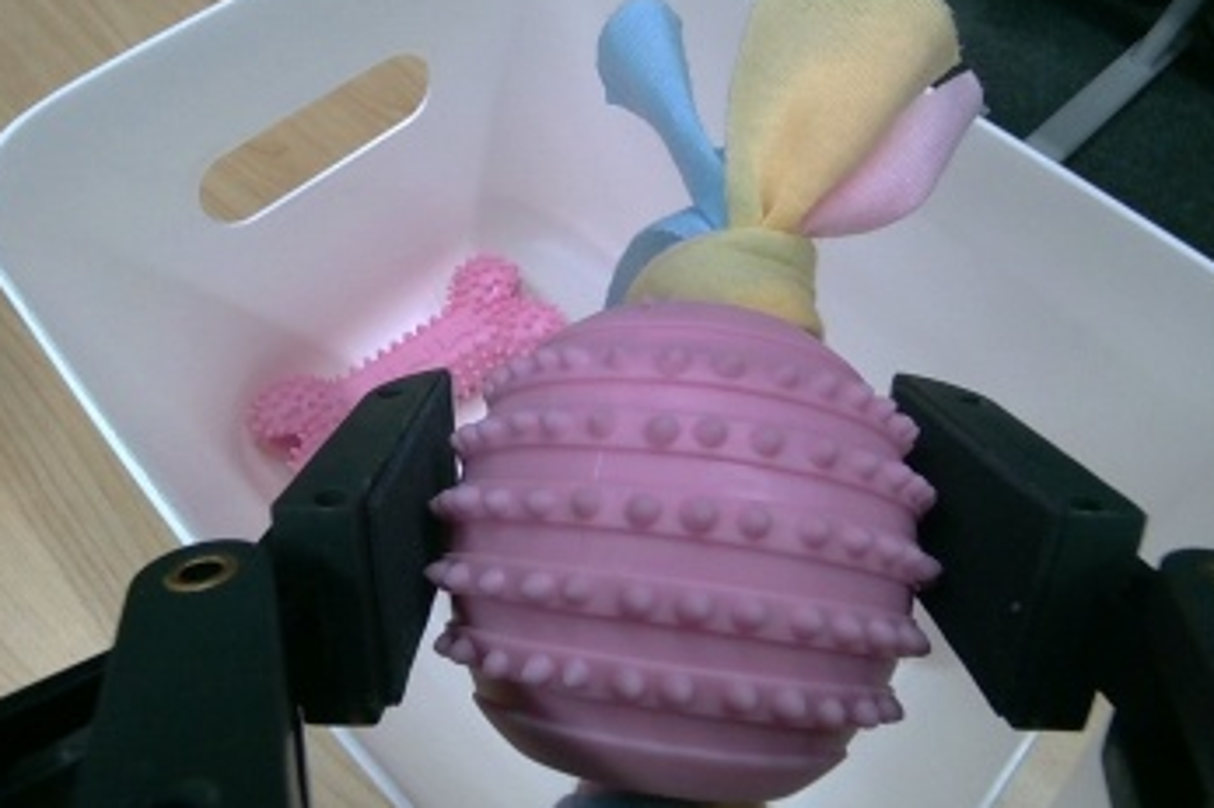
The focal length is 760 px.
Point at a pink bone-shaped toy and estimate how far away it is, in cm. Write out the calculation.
Pixel: (393, 358)
Edge pixels: (269, 457), (529, 292)
Apparent span = sqrt((529 - 269)^2 + (457 - 292)^2) = 308 px
Physical span: about 11.4 cm
Depth = focal length * physical span / apparent span = 760 * 11.4 / 308 = 28.1 cm
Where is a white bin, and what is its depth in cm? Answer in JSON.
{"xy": [96, 131], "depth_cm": 18.3}
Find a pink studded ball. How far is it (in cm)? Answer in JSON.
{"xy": [680, 561], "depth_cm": 6.0}
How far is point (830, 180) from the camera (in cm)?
8.7
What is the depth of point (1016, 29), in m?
1.44
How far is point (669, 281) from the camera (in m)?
0.08
